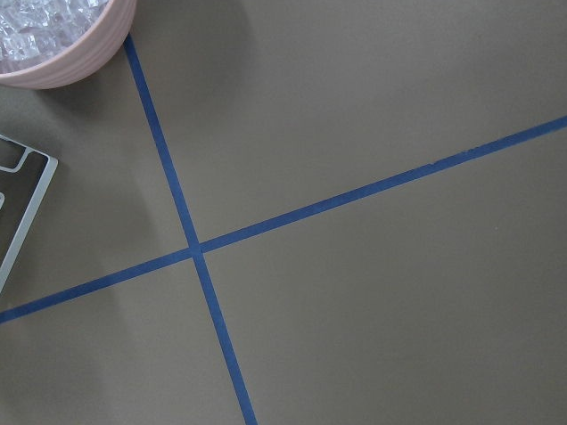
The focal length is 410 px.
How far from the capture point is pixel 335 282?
1.244 ft

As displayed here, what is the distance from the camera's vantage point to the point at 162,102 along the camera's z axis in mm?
400

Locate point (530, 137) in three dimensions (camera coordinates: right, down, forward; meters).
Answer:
(0.229, -0.070, 0.385)

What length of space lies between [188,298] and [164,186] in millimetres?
107

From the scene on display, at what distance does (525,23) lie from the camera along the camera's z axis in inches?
15.53

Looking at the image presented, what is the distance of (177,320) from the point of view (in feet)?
1.25

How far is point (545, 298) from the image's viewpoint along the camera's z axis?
1.217 ft

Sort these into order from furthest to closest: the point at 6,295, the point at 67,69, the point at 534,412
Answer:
the point at 6,295, the point at 534,412, the point at 67,69

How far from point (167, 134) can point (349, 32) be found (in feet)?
0.66

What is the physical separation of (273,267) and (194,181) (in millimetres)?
110

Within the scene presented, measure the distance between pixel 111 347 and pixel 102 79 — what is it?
25.5 centimetres

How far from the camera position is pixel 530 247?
37.5 cm

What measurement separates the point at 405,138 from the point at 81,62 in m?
0.28

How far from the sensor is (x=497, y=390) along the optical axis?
36.6cm

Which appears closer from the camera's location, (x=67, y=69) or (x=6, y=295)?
(x=67, y=69)

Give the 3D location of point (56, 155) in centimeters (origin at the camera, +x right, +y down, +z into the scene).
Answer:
(-21.8, -5.5, 39.8)

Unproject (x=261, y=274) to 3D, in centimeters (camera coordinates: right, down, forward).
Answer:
(-2.0, 5.8, 38.2)

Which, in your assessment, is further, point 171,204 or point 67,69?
point 171,204

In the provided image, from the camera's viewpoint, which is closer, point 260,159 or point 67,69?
point 67,69

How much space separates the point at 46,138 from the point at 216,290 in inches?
8.67

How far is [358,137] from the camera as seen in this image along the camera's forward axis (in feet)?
1.28

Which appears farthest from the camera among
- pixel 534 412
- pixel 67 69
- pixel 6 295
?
pixel 6 295

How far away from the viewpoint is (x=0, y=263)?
1.233ft
